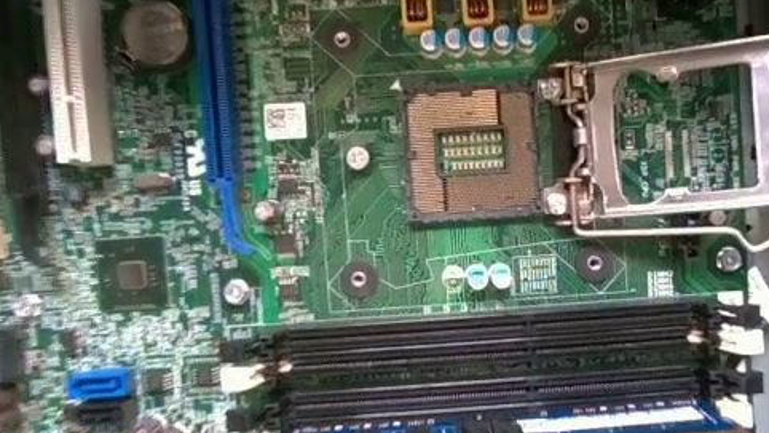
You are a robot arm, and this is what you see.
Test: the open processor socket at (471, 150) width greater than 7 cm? no
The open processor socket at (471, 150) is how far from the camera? around 19.9 cm
